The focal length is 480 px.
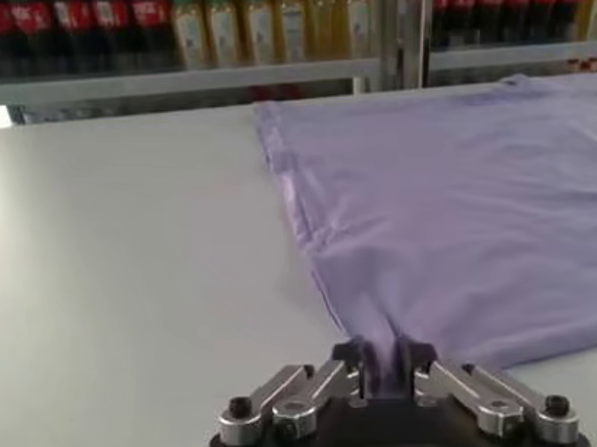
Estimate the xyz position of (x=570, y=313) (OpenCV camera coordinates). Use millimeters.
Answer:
(147, 48, 241)

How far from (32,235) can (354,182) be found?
0.780 ft

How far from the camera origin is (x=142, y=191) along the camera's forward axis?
407mm

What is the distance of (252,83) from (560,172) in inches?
31.60

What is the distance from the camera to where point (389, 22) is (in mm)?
1022

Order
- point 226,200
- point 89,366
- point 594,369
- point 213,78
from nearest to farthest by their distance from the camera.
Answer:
point 594,369, point 89,366, point 226,200, point 213,78

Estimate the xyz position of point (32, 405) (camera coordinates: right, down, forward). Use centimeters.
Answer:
(-11.8, 8.2, 22.5)

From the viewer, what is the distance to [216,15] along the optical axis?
1.017m

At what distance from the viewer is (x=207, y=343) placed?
9.86 inches

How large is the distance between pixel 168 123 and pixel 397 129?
0.250 metres

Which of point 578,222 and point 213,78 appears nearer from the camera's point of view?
point 578,222

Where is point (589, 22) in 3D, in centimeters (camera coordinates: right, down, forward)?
(72.8, -50.6, 113.2)

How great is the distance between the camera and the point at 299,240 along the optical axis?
1.054 feet

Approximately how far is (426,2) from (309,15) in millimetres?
254

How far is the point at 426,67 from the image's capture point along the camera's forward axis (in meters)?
1.027

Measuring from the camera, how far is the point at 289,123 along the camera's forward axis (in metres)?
0.521

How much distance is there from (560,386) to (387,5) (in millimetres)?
977

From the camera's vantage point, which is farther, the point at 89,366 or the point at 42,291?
the point at 42,291

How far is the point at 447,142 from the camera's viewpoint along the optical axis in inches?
17.85

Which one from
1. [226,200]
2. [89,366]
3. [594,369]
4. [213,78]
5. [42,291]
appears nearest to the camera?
[594,369]

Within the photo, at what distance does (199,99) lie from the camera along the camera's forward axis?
1.250 metres

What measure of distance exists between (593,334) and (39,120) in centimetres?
133.6

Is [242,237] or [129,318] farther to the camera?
[242,237]
